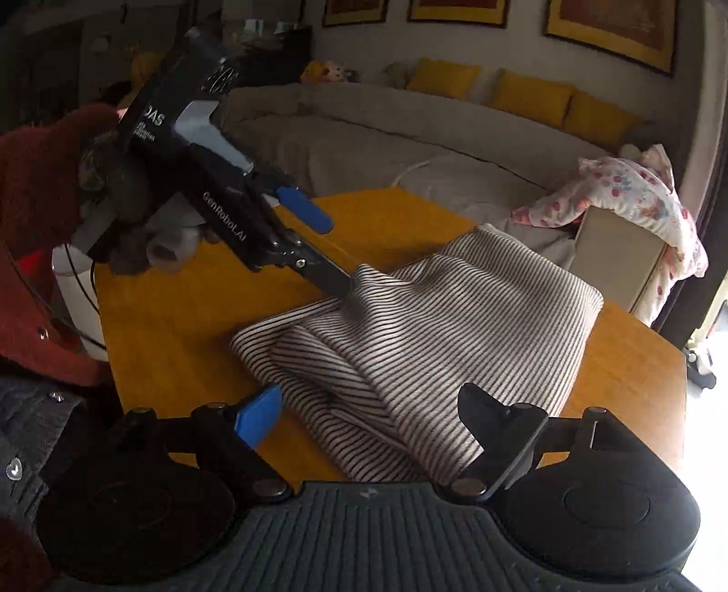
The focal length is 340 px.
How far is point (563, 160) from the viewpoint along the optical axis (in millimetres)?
1206

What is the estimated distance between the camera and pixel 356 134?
152.3 cm

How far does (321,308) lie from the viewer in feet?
0.849

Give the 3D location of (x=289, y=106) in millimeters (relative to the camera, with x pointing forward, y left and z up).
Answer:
(2064, 564, 1439)

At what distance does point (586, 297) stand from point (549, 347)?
0.335ft

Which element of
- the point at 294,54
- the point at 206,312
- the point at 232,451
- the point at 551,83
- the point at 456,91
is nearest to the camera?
the point at 232,451

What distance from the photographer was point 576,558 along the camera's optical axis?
35 millimetres

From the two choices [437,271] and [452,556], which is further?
[437,271]

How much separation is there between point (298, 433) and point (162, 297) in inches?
7.33

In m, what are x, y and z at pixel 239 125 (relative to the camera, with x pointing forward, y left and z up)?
(1.785, 0.804, 1.136)

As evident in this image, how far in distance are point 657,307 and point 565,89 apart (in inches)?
45.36

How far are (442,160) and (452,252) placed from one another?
0.993 m

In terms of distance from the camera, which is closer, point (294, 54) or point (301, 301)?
point (301, 301)

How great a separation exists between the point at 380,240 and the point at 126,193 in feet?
1.003

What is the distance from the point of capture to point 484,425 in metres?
0.108

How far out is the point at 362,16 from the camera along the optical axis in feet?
5.813

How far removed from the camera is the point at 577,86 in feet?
3.712

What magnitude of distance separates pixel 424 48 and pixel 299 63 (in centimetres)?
118.2

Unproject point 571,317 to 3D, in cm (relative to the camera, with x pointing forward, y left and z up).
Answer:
(25.4, -17.4, -0.7)

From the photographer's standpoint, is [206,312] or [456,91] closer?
[206,312]

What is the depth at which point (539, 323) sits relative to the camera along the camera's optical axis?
0.247 meters

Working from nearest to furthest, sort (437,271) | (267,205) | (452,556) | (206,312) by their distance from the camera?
(452,556), (267,205), (206,312), (437,271)

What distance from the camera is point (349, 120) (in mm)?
1921
